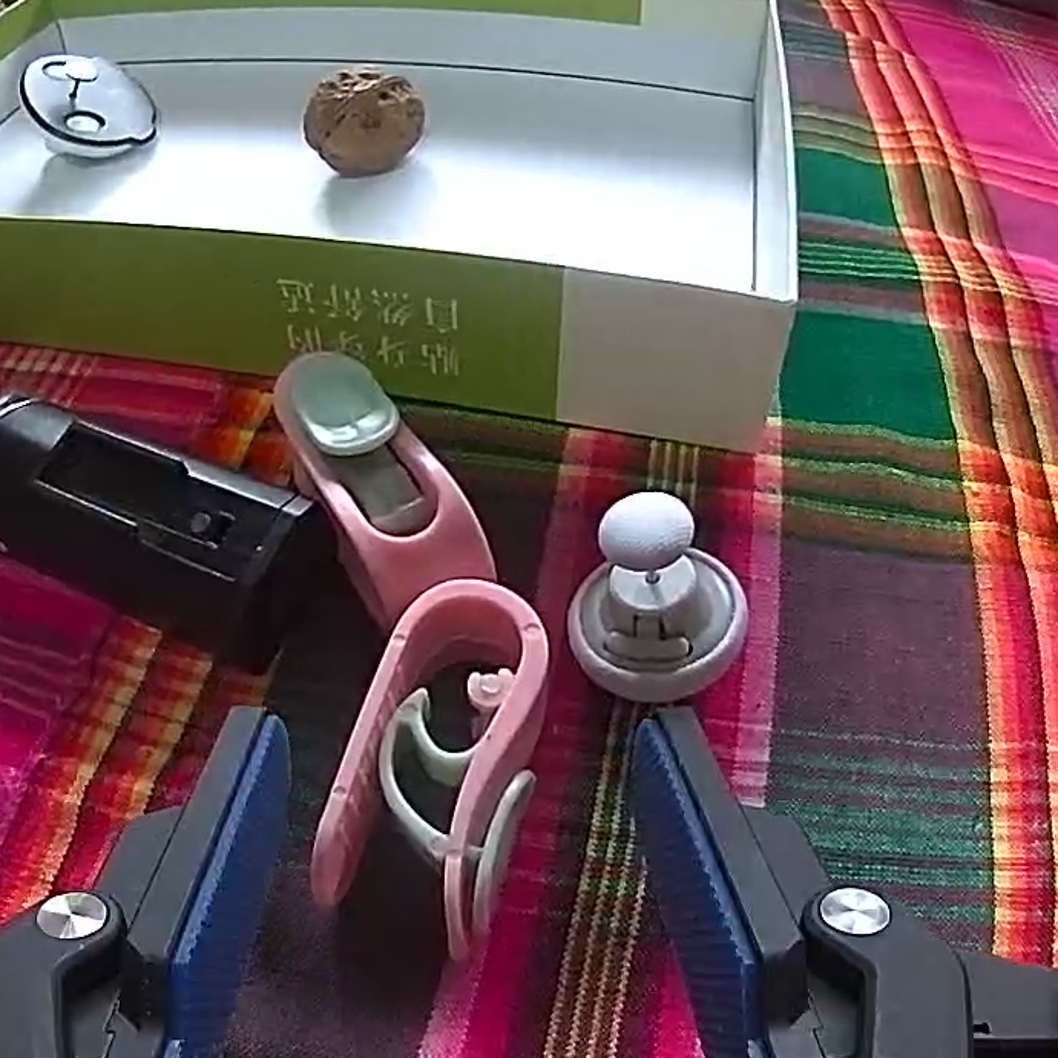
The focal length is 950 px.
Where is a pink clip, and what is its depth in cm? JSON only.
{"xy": [445, 758], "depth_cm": 11.9}
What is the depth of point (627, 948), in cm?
11.3
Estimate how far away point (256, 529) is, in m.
0.14
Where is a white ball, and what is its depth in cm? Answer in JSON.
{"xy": [646, 532], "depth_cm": 12.0}
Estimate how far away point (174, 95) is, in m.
0.27
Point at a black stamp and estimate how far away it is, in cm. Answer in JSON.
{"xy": [138, 520], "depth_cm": 13.8}
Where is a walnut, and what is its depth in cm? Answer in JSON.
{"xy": [364, 121], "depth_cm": 21.5}
